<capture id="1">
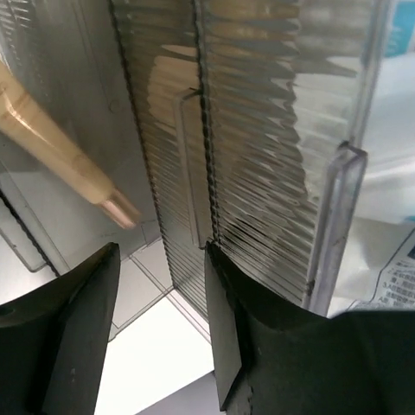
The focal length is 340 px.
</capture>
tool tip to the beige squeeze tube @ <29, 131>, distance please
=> 3.2 inches
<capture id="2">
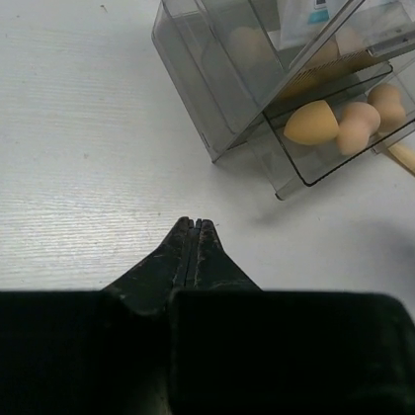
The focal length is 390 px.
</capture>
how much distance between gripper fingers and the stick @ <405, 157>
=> 16.7 inches
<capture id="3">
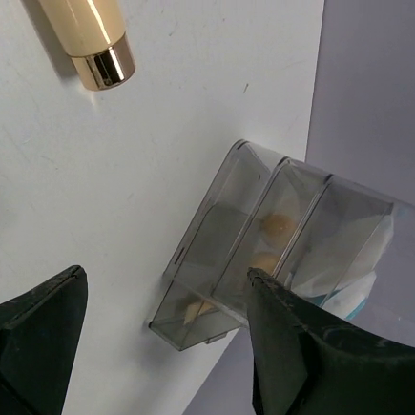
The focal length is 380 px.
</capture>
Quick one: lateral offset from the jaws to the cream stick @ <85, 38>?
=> left by 1.6 inches
